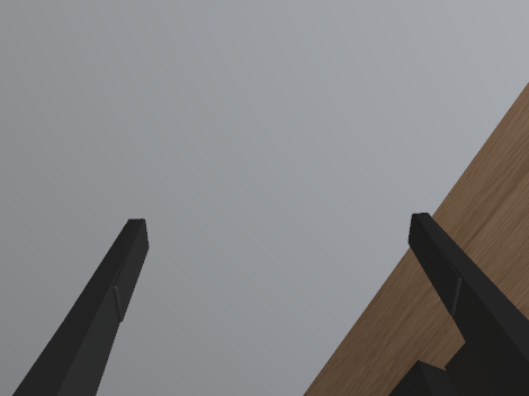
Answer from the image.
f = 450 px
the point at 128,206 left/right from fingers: 5.8 inches left.
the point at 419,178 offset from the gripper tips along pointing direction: 11.1 inches.
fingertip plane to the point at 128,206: 11.3 inches.
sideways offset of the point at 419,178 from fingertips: 6.8 inches right.
